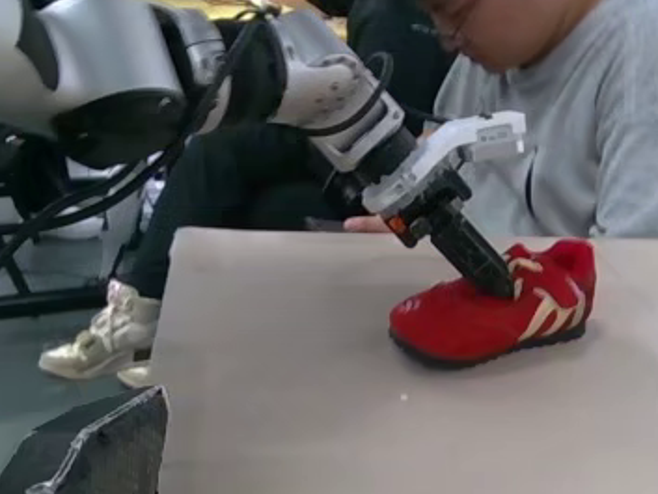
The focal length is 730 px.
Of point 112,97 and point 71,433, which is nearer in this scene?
point 71,433

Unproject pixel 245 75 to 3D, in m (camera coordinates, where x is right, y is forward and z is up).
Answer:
(-0.046, 0.411, 0.092)

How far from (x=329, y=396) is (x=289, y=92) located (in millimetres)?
181

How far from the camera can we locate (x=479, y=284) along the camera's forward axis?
0.480 m

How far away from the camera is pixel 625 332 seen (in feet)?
1.674

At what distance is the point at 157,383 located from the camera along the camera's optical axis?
435 mm

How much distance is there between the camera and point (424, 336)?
0.459m

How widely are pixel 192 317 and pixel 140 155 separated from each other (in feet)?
0.513

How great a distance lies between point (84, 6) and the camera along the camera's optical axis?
36.8 centimetres

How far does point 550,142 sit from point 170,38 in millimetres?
601

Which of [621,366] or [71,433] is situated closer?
[71,433]

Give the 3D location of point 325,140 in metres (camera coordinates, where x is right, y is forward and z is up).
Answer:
(-0.004, 0.499, 0.069)

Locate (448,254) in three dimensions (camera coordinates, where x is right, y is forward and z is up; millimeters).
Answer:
(79, 491, -6)

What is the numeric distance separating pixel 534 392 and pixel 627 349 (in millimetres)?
96

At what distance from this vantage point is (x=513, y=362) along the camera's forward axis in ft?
1.538

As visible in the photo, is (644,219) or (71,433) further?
(644,219)

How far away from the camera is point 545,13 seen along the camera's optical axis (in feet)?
2.886

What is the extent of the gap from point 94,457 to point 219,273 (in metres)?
0.508

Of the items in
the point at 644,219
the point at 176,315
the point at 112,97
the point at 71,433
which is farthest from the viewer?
the point at 644,219

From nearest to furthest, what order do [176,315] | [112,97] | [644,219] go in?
[112,97] → [176,315] → [644,219]

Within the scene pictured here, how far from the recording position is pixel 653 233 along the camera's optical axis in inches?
29.33

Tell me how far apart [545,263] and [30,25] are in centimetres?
33.5

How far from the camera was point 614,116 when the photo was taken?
820mm
